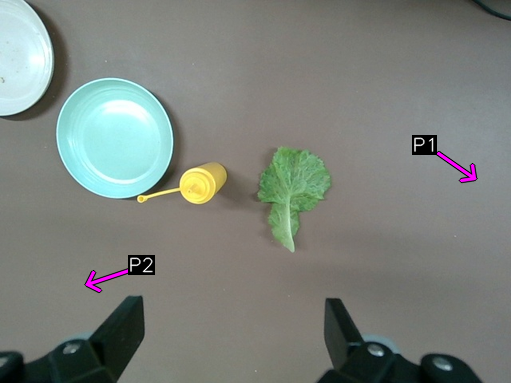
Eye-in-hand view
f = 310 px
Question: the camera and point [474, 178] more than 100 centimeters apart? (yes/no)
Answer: no

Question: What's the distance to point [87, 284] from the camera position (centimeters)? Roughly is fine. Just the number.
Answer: 58

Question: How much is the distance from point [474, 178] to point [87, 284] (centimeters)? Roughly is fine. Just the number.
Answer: 73

